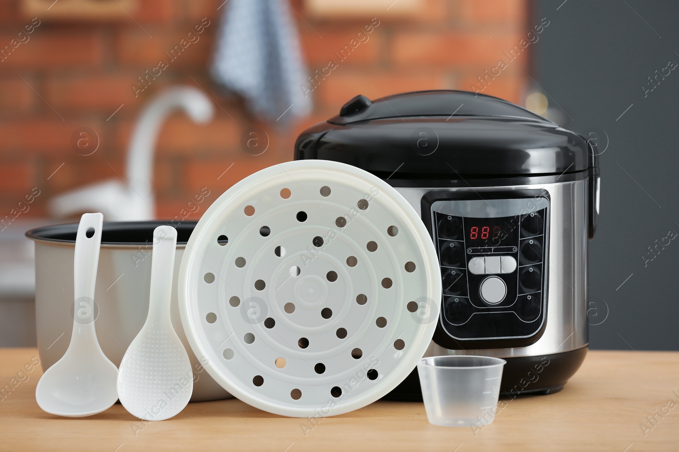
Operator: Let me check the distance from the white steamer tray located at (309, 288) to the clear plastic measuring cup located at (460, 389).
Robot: 157 mm
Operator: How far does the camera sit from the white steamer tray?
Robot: 886 mm
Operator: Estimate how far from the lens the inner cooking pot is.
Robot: 887 mm
